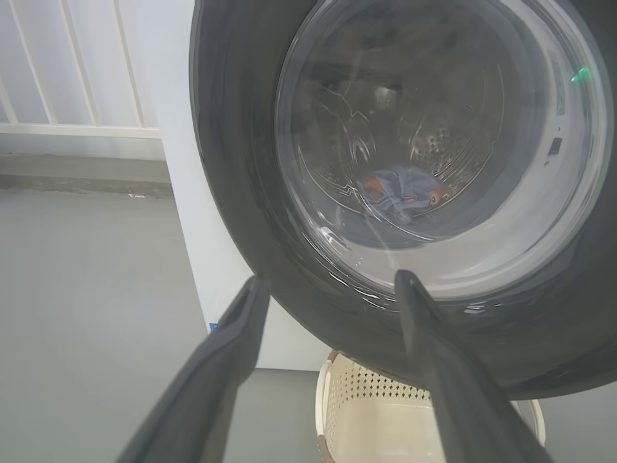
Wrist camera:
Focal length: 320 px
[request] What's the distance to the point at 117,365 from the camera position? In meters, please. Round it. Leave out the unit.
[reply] 0.65
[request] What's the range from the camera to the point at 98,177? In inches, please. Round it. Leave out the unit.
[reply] 49
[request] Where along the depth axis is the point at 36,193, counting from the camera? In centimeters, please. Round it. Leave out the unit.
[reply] 133
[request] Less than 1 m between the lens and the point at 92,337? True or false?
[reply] True
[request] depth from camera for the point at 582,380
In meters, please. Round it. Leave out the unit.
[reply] 0.23
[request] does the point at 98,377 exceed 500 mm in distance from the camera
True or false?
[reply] True
